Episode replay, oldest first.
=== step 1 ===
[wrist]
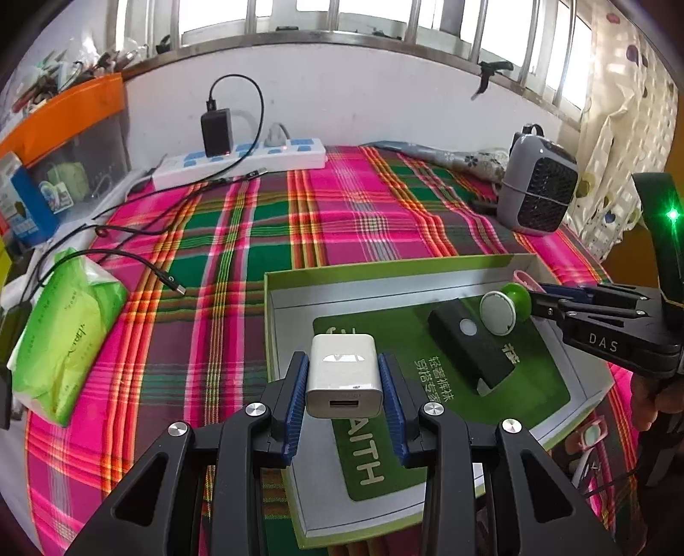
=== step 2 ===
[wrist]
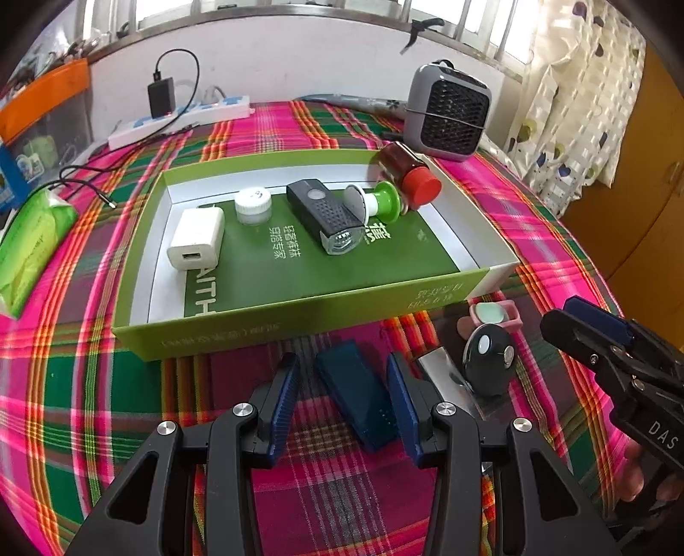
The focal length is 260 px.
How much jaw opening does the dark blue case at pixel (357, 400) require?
2.4 centimeters.
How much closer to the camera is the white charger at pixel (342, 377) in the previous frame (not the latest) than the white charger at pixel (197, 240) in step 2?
3.6 centimeters.
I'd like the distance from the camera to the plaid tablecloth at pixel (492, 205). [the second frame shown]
26.0 centimeters.
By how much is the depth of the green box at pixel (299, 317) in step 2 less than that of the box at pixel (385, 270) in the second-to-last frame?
5.4 centimeters.
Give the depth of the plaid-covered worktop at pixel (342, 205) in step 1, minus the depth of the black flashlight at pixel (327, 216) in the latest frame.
10.9 centimeters.
